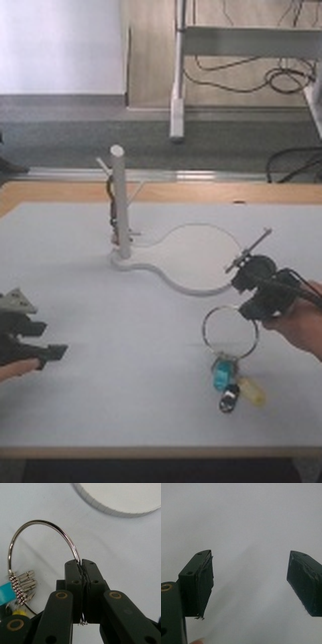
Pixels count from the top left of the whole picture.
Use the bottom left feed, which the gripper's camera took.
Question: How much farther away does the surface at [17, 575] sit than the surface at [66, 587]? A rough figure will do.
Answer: About 10 cm further away.

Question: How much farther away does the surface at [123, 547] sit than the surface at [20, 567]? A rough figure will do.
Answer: About 3 cm further away.

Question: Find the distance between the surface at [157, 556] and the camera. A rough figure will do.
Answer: I'd estimate 22 cm.

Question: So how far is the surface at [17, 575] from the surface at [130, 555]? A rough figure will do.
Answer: Around 16 cm, point to point.

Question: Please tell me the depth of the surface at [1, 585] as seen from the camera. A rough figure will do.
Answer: The camera is 18 cm from the surface at [1, 585].

